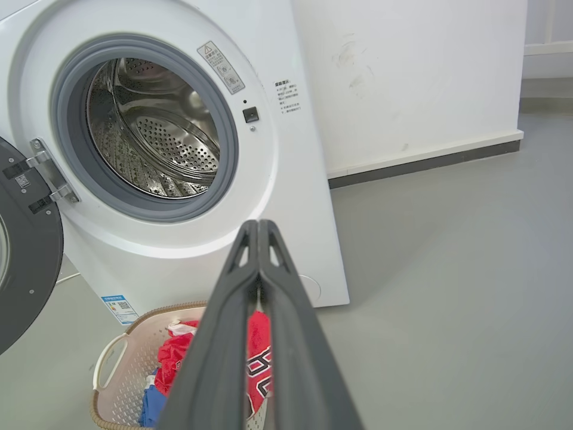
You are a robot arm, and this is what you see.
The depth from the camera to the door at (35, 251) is 49.4 cm.
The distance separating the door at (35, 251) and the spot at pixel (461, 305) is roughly 86.1 cm.
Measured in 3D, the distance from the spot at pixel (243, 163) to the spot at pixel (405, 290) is 49.0 cm.
